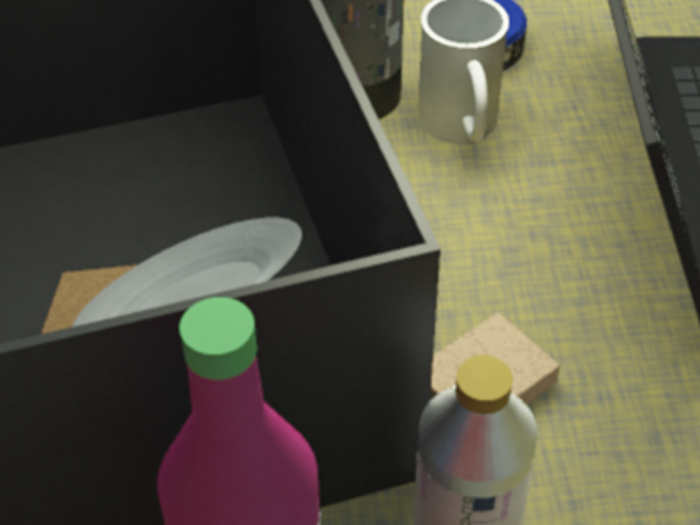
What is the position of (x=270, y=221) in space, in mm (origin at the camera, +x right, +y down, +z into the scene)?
(-52, -27, 835)

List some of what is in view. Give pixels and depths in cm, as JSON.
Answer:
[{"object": "bottle", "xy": [473, 474], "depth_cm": 68.9}, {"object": "plate", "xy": [200, 268], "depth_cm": 84.3}, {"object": "mug", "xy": [461, 67], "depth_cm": 98.1}]

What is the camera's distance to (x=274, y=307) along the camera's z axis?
0.653m

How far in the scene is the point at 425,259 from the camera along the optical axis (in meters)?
0.663

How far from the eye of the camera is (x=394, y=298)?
678mm

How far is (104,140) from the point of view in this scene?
1.037 m

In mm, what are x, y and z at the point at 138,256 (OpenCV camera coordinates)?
(-156, -4, 952)

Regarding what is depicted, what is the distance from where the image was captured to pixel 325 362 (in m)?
0.700

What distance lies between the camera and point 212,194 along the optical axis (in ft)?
3.262

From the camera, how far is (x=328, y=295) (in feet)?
2.164

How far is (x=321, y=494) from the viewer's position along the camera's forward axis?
0.798m
